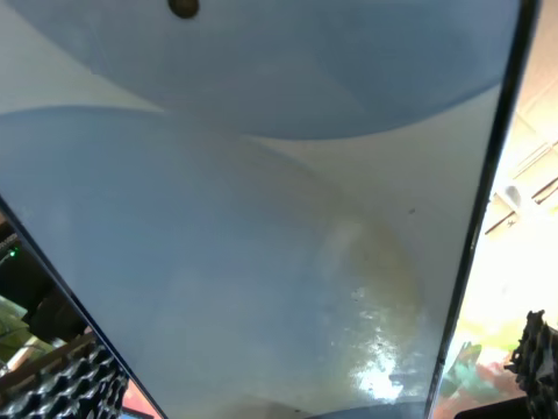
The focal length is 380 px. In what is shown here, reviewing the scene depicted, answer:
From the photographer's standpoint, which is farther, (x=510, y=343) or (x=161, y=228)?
(x=510, y=343)

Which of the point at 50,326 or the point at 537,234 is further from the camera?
the point at 537,234

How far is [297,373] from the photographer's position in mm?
96

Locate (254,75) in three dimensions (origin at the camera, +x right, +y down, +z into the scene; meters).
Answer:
(-0.003, -0.019, 0.053)

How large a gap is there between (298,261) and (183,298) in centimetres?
2.3

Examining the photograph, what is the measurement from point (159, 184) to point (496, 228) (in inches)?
43.33

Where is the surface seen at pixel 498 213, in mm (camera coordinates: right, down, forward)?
(584, 11, 954)

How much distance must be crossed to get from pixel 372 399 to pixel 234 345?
0.044 metres

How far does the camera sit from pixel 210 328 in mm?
83

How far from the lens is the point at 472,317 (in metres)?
1.159

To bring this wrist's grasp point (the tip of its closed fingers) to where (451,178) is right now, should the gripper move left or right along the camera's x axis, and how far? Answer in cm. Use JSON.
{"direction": "right", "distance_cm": 2.0}

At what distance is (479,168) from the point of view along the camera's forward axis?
0.191 ft

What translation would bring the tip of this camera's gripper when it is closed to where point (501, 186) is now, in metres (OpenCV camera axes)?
(0.560, -0.092, 0.818)

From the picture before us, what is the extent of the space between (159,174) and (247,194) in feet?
0.047

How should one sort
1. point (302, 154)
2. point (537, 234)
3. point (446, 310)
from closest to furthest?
point (302, 154)
point (446, 310)
point (537, 234)

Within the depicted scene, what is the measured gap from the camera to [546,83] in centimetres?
74.9

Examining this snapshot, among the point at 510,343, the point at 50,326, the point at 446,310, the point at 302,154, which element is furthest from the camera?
the point at 510,343

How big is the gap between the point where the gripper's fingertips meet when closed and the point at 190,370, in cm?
3.0

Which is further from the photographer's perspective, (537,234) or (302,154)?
(537,234)

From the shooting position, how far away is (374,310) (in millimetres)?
81

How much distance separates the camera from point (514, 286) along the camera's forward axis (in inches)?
41.87

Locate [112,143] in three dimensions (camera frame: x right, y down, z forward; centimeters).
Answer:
(-2.5, -1.0, 6.0)

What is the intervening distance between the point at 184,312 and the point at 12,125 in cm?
4.3

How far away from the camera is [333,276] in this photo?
0.246ft

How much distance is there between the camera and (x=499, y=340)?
1184 millimetres

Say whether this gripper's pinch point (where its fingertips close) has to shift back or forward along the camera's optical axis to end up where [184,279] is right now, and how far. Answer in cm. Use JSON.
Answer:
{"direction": "back", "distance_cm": 2.3}

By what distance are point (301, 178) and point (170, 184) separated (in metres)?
0.022
